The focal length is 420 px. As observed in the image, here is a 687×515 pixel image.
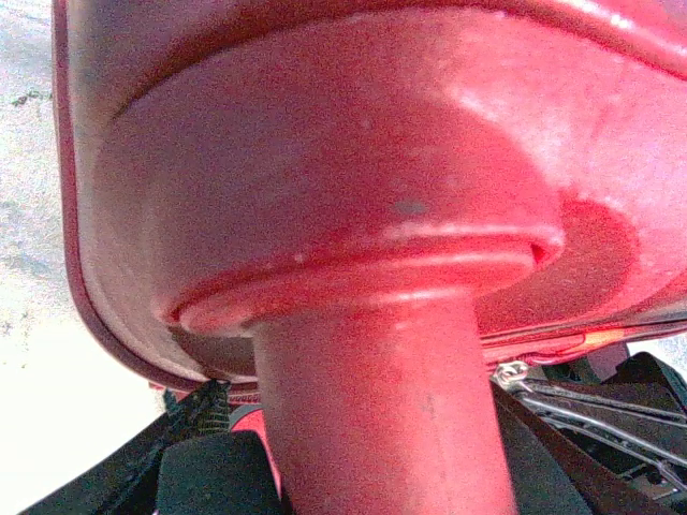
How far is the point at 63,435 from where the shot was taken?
7.80 inches

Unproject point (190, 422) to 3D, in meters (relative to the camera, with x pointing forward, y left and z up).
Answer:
(0.073, 0.027, -0.029)

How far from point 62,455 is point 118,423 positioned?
25 millimetres

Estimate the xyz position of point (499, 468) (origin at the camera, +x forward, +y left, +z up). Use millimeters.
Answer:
(62, -23, -31)

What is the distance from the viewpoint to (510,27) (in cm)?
5.3

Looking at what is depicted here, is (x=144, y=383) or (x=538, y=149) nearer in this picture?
(x=538, y=149)

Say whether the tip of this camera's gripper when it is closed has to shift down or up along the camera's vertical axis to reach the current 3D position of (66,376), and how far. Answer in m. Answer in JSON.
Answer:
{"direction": "down", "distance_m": 0.025}

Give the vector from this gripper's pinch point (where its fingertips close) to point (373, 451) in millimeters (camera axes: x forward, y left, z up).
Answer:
(-39, -3, 7)

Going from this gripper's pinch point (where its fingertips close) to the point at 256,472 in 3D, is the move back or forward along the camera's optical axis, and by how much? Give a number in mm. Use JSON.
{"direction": "back", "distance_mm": 35}

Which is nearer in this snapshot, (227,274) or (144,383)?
(227,274)

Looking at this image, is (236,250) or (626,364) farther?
(626,364)

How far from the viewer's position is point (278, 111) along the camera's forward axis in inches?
2.07

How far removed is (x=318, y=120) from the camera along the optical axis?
2.08 inches

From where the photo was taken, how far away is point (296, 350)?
58mm

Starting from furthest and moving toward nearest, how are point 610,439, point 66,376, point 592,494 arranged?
1. point 66,376
2. point 610,439
3. point 592,494

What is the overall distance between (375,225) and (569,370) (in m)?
0.181

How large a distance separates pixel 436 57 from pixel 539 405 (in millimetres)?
167

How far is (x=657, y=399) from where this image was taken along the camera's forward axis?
0.607 feet

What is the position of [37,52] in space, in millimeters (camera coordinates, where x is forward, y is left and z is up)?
(248, 185, 123)

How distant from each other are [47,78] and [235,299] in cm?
27.4

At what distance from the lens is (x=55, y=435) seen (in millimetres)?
197

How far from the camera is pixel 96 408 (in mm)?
207

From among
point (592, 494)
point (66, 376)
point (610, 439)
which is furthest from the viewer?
point (66, 376)

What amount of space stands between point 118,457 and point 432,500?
0.150 ft

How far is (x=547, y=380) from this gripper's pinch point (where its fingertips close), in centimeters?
12.5

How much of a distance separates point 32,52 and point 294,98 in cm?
28.5

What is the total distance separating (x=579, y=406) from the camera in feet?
0.582
